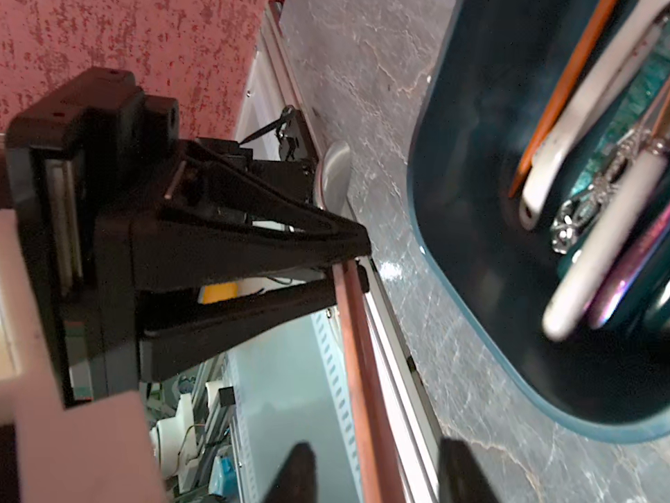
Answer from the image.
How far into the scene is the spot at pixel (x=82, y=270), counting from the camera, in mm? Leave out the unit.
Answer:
141
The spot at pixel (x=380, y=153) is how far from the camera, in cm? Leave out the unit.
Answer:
40
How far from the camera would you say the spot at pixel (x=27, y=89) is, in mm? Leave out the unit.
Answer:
690
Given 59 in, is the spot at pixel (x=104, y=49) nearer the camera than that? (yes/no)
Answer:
Yes.
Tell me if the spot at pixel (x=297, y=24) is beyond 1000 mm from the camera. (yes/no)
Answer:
No.
